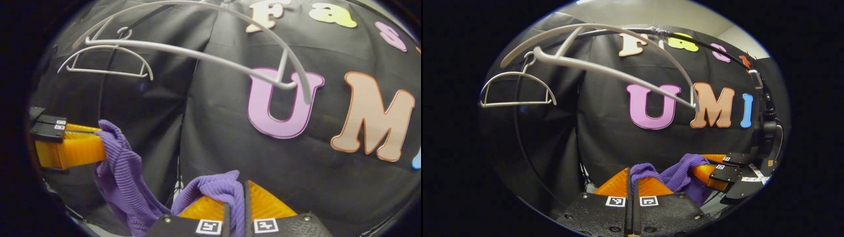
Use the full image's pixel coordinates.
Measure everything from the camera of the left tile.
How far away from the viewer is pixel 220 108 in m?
0.654

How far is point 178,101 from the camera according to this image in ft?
2.542

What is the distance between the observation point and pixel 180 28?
2.008 ft

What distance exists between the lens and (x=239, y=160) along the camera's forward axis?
562 mm

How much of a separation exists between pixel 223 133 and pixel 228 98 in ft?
0.618

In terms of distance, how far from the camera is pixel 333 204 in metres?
0.248

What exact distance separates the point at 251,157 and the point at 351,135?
0.405 m

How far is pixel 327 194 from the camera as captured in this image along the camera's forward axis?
0.281 m

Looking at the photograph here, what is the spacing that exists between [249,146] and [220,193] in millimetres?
476

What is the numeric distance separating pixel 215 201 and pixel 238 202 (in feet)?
0.064

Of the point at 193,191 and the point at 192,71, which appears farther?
the point at 192,71

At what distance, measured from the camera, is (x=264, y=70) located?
49.9 centimetres

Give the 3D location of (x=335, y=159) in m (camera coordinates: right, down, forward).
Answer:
(0.407, 0.153, 0.295)

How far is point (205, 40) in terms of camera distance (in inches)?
26.67

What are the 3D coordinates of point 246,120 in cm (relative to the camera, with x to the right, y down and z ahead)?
(15.4, 0.9, 57.2)

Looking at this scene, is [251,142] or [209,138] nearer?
[251,142]

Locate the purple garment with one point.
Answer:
(124, 182)

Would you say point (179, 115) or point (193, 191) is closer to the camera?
point (193, 191)
